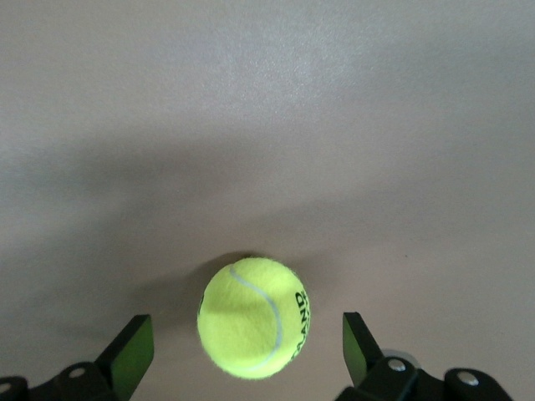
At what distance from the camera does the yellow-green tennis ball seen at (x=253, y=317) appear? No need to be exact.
Close to 17 cm.
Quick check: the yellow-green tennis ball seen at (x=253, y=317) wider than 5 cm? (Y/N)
Y
